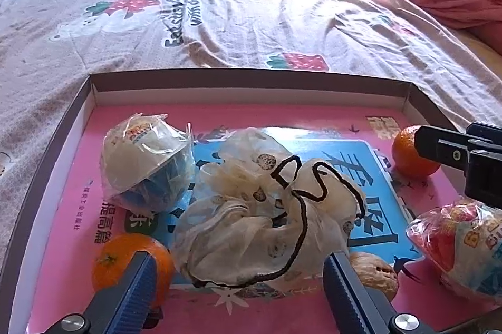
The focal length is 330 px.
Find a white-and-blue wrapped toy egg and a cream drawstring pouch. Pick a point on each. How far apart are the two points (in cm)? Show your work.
White-and-blue wrapped toy egg: pixel (148, 165), depth: about 13.7 cm
Cream drawstring pouch: pixel (264, 218), depth: about 14.9 cm
Gap in the image plane: about 5.6 cm
Depth gap = 14.9 - 13.7 = 1.2 cm
Total distance = sqrt(gap in the image plane^2 + depth gap^2) = sqrt(5.6^2 + 1.2^2) = 5.7 cm
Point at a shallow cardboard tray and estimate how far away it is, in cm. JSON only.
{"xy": [249, 81], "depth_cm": 26.6}
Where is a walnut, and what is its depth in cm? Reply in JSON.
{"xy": [375, 271], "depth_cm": 13.4}
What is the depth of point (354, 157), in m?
0.234
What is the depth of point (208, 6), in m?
0.439
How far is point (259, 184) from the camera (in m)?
0.152
